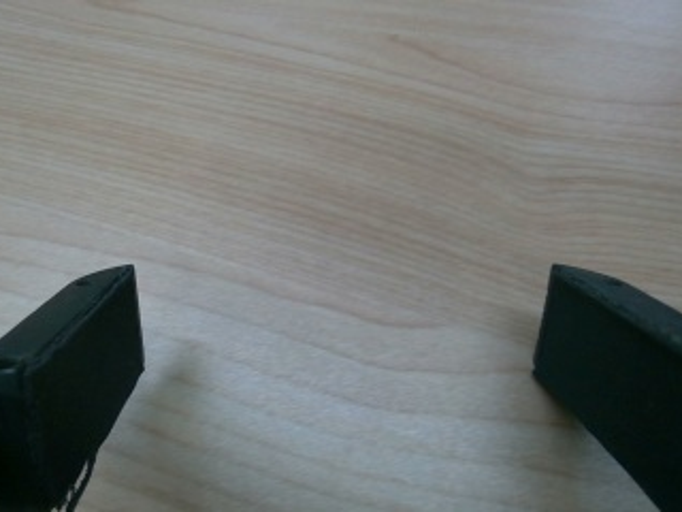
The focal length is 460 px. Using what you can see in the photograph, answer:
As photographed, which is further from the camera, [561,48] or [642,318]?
[561,48]

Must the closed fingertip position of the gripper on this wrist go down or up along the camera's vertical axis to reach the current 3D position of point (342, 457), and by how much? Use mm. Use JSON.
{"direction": "down", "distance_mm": 35}

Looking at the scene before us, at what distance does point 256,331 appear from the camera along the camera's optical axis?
0.353 feet

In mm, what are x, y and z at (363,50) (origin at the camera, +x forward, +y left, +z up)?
(154, -7, 68)

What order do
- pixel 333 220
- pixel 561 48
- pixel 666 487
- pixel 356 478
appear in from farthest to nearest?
1. pixel 561 48
2. pixel 333 220
3. pixel 356 478
4. pixel 666 487

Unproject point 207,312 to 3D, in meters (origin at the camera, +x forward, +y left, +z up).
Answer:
(0.109, 0.032, -0.014)

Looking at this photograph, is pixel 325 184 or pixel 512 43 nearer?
pixel 325 184

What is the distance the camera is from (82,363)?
0.065 m

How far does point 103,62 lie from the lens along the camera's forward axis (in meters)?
0.153

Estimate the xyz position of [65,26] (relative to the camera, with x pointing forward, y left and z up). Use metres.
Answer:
(0.163, 0.103, 0.086)

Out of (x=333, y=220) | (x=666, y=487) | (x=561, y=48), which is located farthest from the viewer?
(x=561, y=48)

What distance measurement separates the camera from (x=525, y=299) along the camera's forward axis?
0.112 metres

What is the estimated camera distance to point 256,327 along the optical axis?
4.25 inches

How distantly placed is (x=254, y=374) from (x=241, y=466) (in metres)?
0.019

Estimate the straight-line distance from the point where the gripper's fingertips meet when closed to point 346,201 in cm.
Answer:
2.4

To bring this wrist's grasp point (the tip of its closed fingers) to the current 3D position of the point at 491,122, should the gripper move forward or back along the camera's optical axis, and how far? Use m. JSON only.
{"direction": "forward", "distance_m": 0.025}

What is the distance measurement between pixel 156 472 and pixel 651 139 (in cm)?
15.1

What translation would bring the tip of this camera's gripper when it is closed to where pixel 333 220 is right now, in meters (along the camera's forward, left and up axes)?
(0.009, 0.001, 0.016)

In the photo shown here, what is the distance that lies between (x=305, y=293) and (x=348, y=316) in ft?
0.039

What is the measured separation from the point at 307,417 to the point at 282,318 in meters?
0.023

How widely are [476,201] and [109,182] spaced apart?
10.2 centimetres

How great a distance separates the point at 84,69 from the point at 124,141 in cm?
4.0

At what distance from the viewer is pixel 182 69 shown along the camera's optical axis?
151 mm

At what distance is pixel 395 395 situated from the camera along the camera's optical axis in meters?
0.101

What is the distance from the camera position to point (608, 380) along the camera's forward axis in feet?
0.242

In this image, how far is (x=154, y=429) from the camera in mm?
97

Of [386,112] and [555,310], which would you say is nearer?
[555,310]
